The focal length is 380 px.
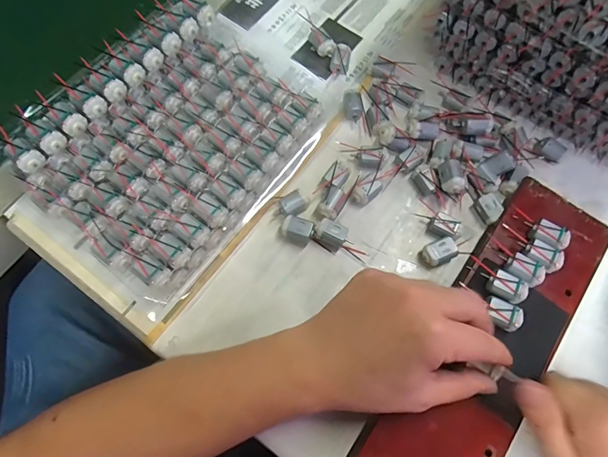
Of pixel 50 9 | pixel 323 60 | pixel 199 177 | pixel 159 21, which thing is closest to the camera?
pixel 199 177

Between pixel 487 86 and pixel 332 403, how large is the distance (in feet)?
1.133

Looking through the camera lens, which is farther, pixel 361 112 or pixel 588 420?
pixel 361 112

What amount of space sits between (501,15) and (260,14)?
245 millimetres

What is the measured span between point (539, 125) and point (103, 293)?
0.440 m

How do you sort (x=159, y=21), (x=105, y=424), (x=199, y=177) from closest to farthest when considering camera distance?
(x=105, y=424), (x=199, y=177), (x=159, y=21)

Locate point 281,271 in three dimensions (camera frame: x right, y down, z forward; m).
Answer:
(-0.019, 0.037, 0.330)

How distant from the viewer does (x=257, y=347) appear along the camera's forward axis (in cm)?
26.1

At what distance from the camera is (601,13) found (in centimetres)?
27.0

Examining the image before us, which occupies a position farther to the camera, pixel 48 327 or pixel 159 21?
pixel 48 327

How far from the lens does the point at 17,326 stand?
42.2cm

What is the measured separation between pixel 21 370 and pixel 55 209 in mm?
223

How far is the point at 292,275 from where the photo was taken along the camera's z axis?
1.079ft

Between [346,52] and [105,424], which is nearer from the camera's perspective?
[105,424]

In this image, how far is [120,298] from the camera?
0.320m

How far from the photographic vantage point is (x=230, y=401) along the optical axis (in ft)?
0.786

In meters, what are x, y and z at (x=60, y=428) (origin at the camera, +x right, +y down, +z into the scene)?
(-0.166, 0.135, 0.257)

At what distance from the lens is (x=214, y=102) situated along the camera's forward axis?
13.59 inches

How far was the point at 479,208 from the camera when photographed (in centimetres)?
34.3

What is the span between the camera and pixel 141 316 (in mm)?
316

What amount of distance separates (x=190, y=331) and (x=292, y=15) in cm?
35.3

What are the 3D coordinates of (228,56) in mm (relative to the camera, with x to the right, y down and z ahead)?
(-72, -163, 358)

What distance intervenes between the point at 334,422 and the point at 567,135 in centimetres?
35.0
